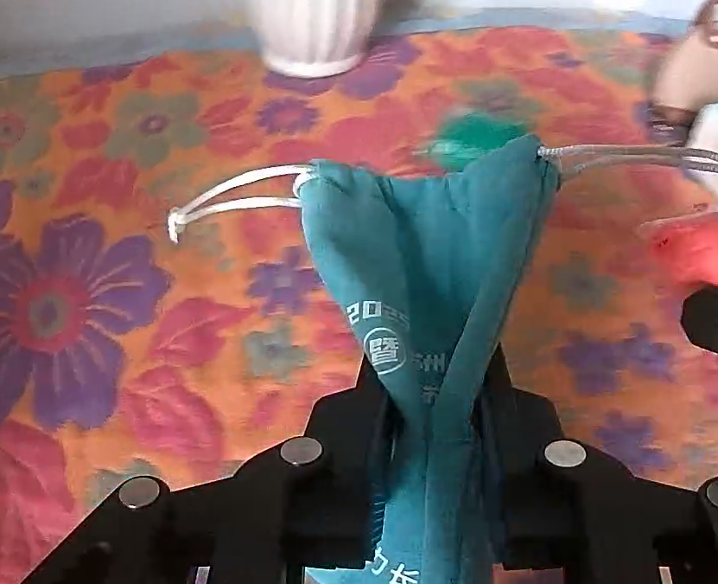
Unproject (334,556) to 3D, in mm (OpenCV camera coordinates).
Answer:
(-4, 38, 70)

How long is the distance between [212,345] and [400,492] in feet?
0.435

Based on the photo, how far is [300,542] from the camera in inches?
2.75

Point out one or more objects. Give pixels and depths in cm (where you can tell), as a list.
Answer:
- red pack [695, 254]
- teal drawstring pouch [428, 241]: 12.5 cm

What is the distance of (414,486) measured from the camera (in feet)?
0.319

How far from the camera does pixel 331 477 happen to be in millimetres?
80

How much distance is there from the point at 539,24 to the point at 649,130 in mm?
170

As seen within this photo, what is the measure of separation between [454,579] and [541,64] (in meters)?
0.387

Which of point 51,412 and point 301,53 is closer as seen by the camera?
point 51,412

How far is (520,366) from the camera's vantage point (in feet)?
0.686

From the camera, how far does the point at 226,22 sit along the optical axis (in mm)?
399

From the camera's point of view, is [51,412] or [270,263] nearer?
[51,412]

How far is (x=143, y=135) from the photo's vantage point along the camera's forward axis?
0.295 meters

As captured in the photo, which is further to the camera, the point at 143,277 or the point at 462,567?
the point at 143,277

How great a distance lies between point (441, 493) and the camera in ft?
0.303

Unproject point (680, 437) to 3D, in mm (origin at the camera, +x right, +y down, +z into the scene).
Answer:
(129, 65, 186)

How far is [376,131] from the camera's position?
305 mm

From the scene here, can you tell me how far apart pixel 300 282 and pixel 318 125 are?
4.74 inches
